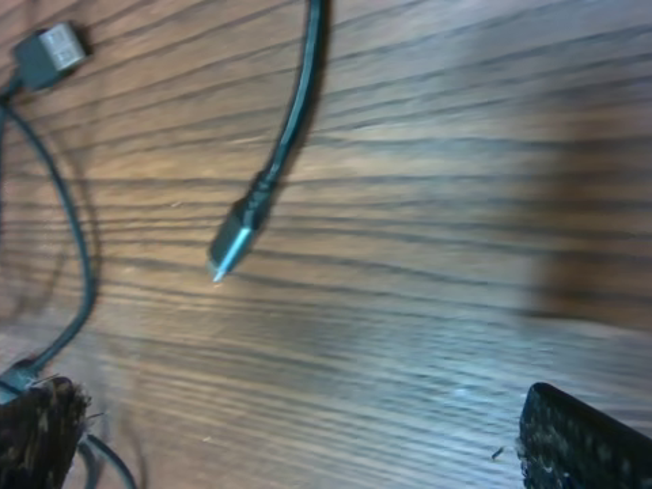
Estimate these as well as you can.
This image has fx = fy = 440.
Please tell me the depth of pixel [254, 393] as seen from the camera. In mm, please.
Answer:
About 161 mm.
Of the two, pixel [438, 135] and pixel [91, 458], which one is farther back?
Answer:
Pixel [91, 458].
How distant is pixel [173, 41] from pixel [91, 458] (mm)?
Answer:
About 202 mm.
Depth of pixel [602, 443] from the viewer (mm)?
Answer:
About 72 mm.
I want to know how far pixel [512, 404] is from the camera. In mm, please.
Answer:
About 125 mm.
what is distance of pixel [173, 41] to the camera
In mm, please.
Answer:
About 131 mm.
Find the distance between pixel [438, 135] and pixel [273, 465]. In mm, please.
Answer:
About 135 mm.
